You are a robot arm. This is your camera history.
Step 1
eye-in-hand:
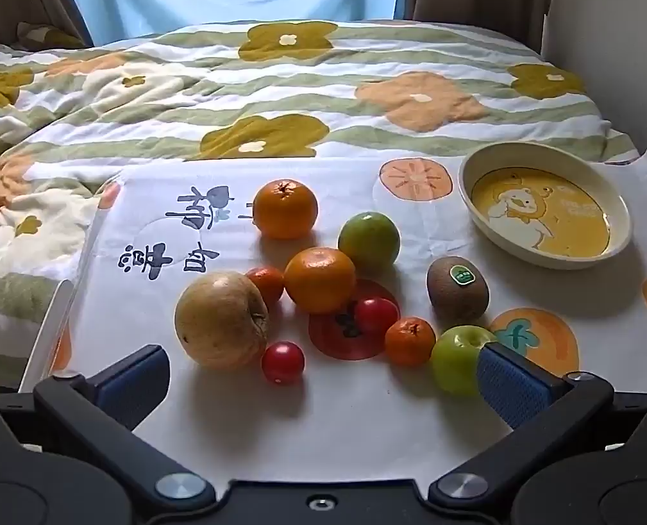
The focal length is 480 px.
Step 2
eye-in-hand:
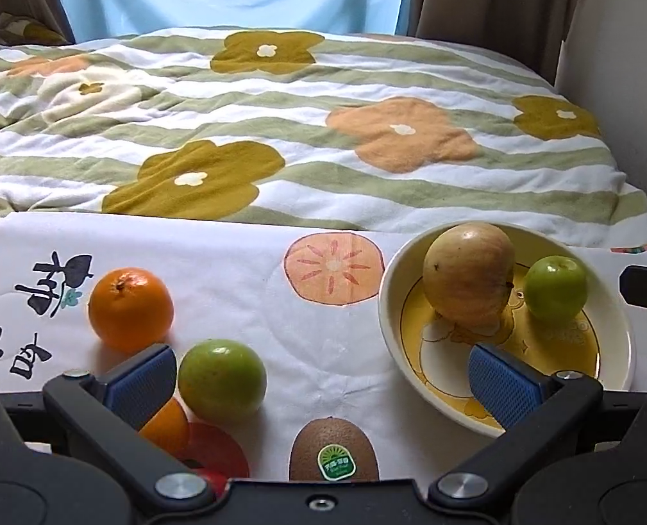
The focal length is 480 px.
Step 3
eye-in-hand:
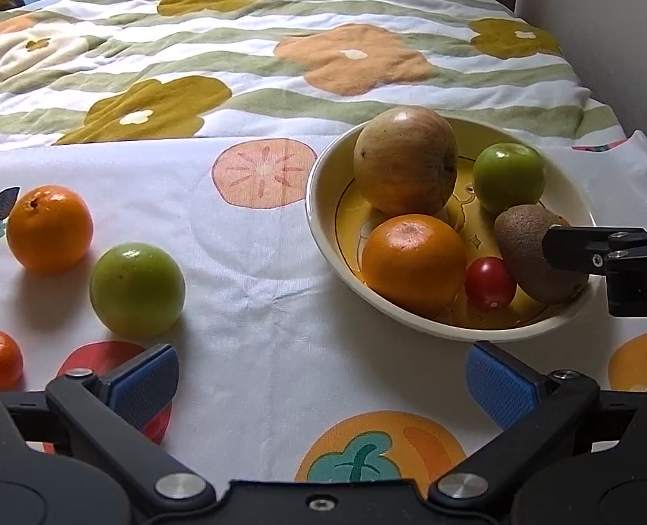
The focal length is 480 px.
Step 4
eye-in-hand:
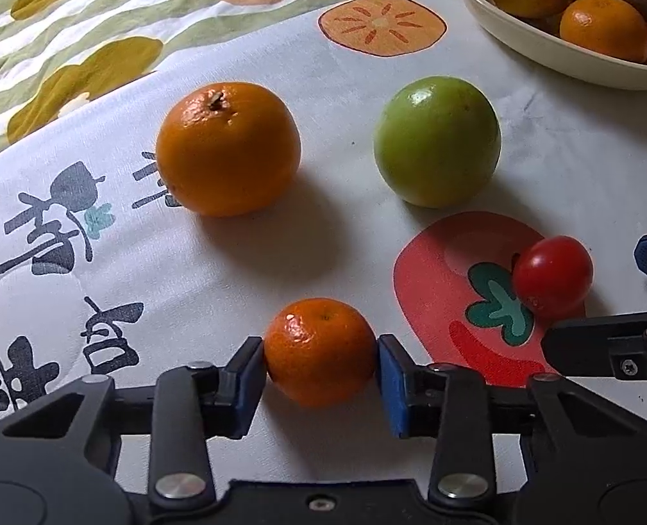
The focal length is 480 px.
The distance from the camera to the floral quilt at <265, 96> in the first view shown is 103.4 cm.
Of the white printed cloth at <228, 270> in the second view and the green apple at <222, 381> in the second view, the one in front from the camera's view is the green apple.
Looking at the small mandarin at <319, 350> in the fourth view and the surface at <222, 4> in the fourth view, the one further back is the surface at <222, 4> in the fourth view.
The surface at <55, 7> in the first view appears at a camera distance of 137.3 cm.
